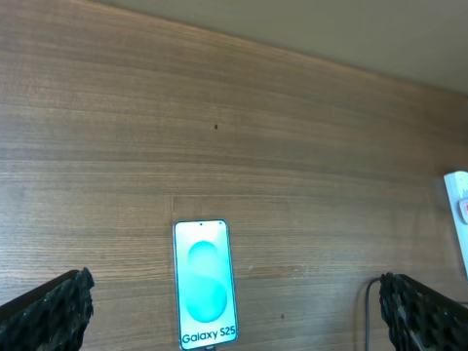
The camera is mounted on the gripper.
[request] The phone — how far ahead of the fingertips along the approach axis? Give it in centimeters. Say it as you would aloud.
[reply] Twenty-two centimetres
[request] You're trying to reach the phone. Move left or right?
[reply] Left
